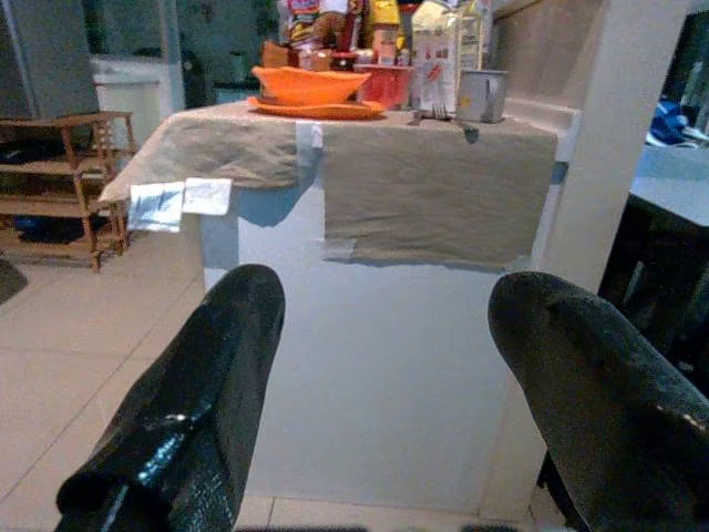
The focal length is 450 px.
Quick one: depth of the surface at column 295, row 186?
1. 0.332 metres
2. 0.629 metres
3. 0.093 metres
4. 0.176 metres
2
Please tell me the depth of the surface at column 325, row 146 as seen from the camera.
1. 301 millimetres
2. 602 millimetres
2
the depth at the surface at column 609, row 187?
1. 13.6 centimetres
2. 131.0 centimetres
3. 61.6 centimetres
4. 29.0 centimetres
3
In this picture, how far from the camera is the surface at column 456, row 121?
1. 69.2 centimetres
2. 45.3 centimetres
1
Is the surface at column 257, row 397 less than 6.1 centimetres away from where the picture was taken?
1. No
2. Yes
1
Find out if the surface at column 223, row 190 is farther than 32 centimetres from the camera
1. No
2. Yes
2
